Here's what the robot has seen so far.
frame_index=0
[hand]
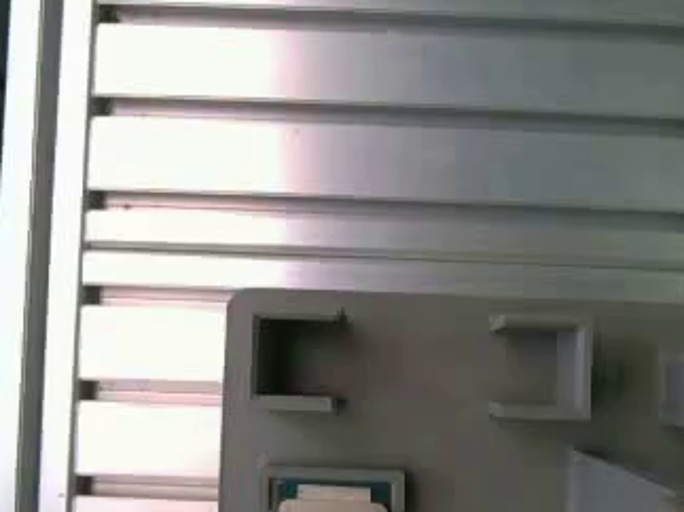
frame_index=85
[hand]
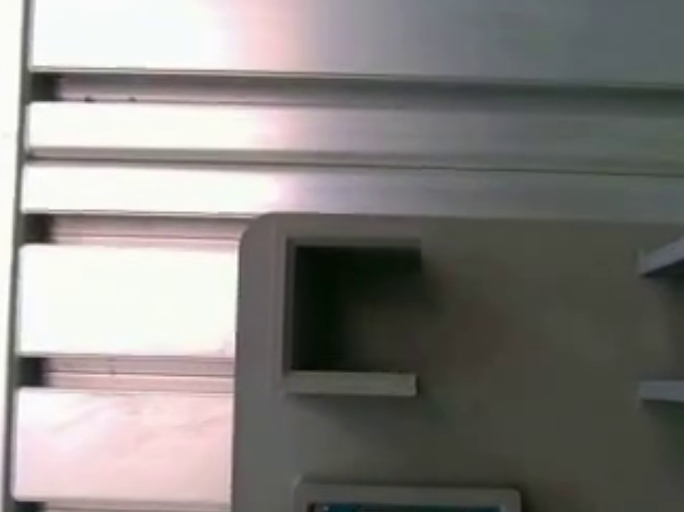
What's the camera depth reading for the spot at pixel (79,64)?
about 0.245 meters

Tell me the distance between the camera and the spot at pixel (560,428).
about 0.218 meters

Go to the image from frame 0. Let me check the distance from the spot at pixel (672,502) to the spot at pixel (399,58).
about 0.225 meters

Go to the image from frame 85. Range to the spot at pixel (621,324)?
about 0.221 meters

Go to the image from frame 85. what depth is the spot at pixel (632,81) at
about 0.236 meters

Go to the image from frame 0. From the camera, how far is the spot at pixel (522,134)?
about 0.357 meters

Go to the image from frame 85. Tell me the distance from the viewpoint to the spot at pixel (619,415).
about 0.218 meters

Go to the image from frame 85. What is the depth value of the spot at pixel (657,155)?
about 0.234 meters

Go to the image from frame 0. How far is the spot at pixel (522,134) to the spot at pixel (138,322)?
about 0.179 meters

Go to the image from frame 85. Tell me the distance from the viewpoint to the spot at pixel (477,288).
about 0.224 meters

